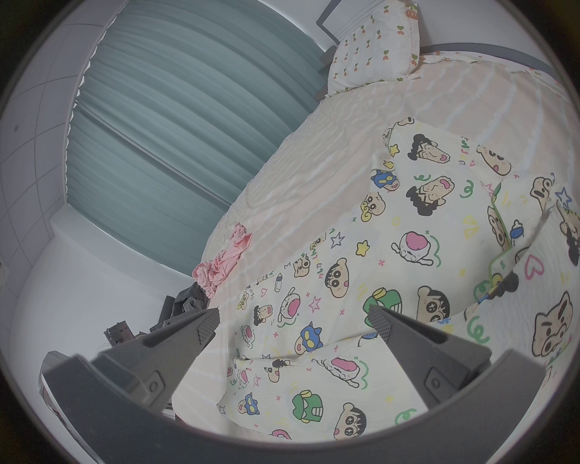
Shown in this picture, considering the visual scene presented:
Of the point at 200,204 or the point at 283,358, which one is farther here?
the point at 200,204

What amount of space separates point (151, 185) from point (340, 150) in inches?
73.66

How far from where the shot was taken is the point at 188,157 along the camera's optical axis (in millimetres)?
1226

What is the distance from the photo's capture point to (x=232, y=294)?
0.461 metres

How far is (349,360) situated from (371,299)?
0.075 metres

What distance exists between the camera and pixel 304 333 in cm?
21.0

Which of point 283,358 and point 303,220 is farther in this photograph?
point 303,220

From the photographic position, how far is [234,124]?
1124 mm

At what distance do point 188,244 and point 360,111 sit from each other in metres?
2.226

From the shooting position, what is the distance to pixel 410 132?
0.172 metres

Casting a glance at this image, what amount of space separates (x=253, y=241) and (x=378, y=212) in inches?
16.18

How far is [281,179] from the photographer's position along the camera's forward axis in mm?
625

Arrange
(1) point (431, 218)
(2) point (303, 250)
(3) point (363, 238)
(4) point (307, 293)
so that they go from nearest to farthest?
(1) point (431, 218) < (3) point (363, 238) < (4) point (307, 293) < (2) point (303, 250)

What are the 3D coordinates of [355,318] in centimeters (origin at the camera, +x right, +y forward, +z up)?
(8.0, 16.7, -10.4)

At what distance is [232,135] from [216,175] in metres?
0.411

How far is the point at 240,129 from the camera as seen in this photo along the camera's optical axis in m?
1.164

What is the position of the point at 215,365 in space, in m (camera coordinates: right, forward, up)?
(-0.214, 0.342, -0.385)

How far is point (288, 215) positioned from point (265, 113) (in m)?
1.202

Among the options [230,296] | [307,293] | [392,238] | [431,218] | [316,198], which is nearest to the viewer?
[431,218]

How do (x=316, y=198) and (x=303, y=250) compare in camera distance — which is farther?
(x=316, y=198)

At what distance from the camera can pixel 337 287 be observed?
20.8 centimetres

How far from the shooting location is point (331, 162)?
386 millimetres

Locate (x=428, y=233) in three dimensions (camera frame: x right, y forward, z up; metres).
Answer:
(0.152, 0.137, -0.001)
